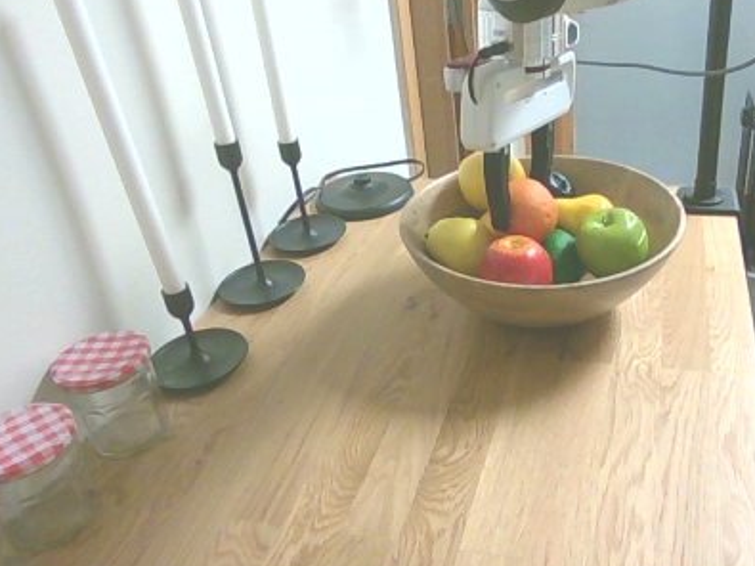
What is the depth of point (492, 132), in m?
0.713
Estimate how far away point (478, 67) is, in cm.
69.8
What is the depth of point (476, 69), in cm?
69.6
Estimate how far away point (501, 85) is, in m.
0.712
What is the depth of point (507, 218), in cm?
79.7
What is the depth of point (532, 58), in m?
0.733
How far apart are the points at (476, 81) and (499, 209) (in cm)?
15.1
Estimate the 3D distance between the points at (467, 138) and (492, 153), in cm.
4.4
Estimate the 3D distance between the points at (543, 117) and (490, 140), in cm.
11.5
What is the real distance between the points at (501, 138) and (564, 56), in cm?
13.7
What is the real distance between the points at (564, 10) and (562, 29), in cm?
12.7
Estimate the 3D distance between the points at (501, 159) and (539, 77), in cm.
10.2
